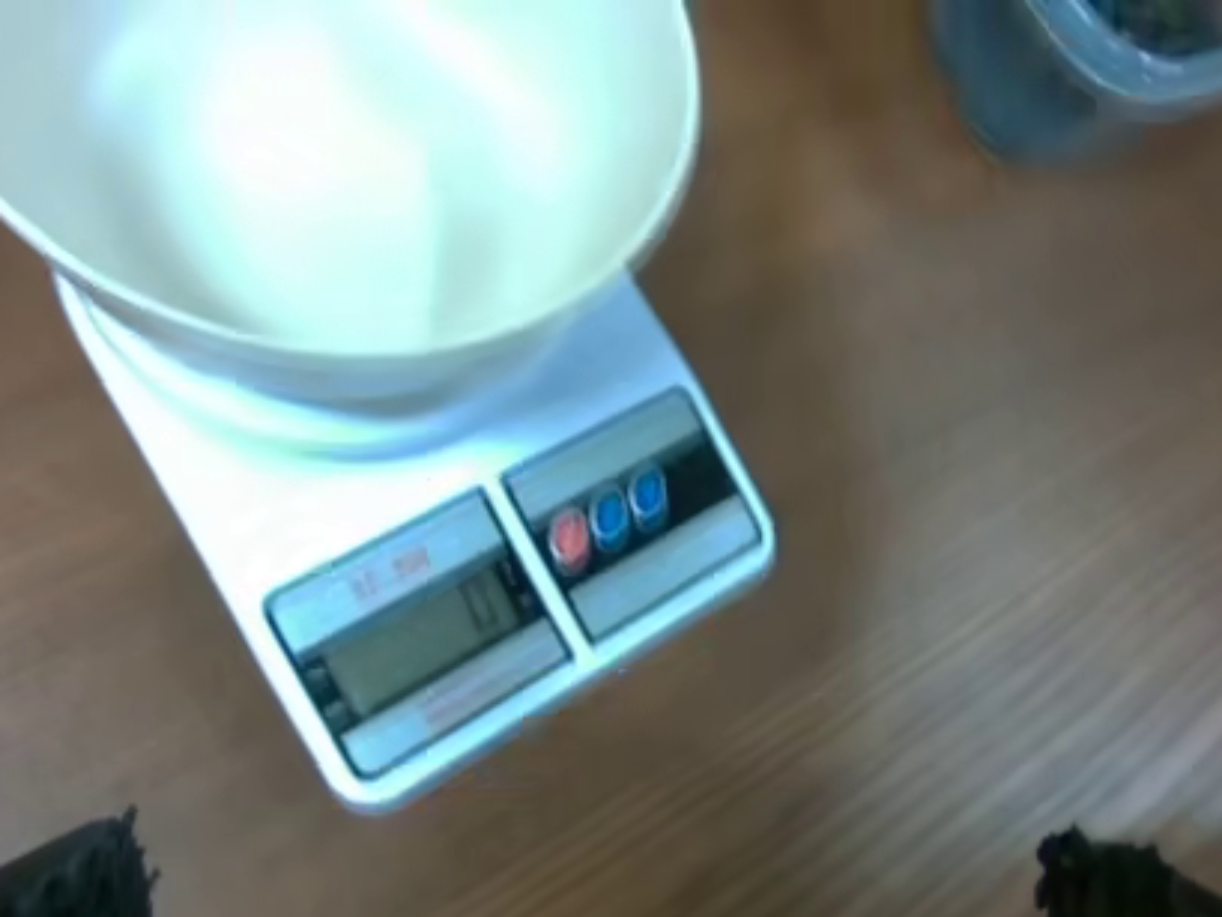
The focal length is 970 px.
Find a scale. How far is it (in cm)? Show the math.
Location: (461, 548)
Endpoints: (203, 559), (650, 310)
Apparent size = sqrt((650 - 203)**2 + (559 - 310)**2) = 512 px
Actual size ~ 15.0 cm
Depth = focal length * actual size / apparent size = 970 * 15.0 / 512 = 28.4 cm
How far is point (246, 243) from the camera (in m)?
0.255
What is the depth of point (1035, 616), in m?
0.348
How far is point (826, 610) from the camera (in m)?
0.323
